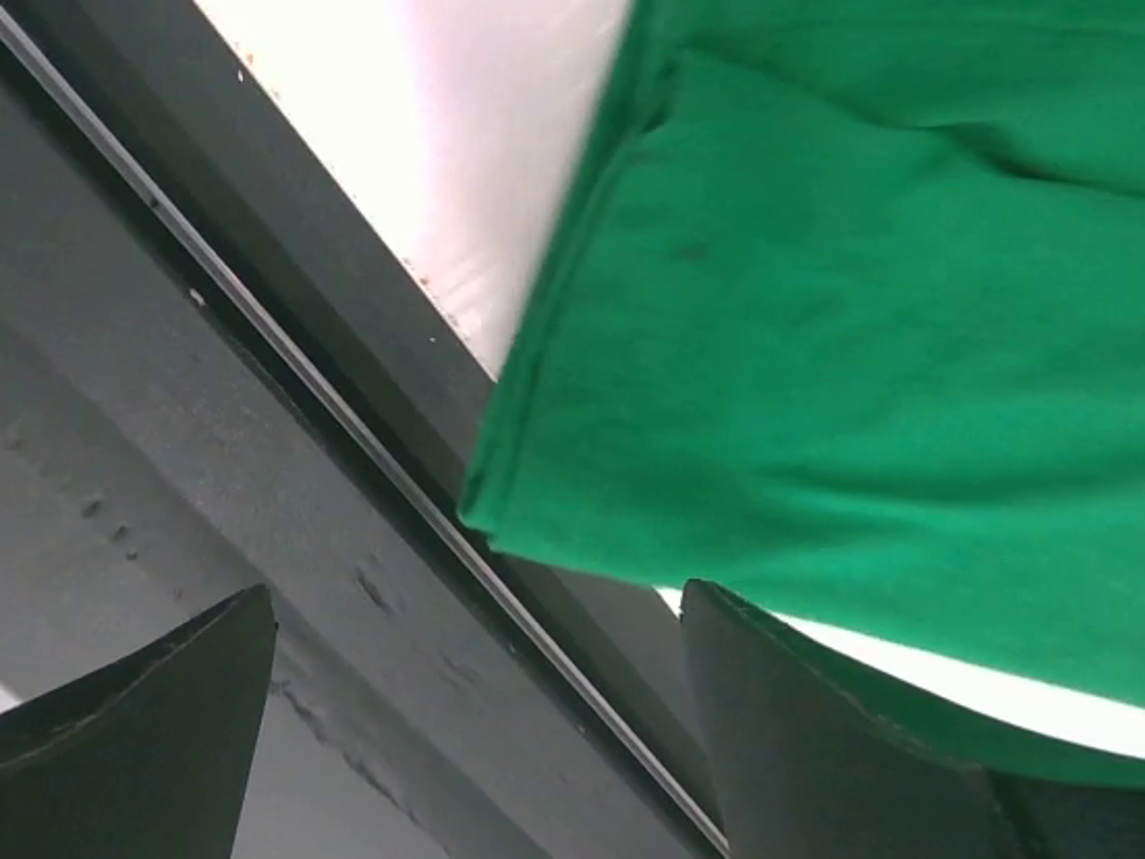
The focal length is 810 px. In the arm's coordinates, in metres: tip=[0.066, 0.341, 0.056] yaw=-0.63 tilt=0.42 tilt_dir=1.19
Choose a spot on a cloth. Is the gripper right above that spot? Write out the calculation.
Cloth: pixel (824, 372)
Going straight down, the gripper lands at: (491, 533)
Offset right in the image: about 0.065 m
Offset up in the image: about 0.035 m
Image right, in the arm's axes = (cos(yaw), sin(yaw)) = (cos(-0.63), sin(-0.63)) = (0.808, -0.589)
Image up, in the arm's axes = (-sin(yaw), cos(yaw)) = (0.589, 0.808)
Move = offset right * image right + offset up * image up = 0.065 * (0.808, -0.589) + 0.035 * (0.589, 0.808) = (0.073, -0.010) m
Target = tip + move = (0.066, 0.341) + (0.073, -0.010) = (0.139, 0.331) m
Distance to move = sqrt(0.073^2 + (-0.010)^2) = 0.074 m
Lined up (within 0.02 m)? 0.074 >= 0.02, so no
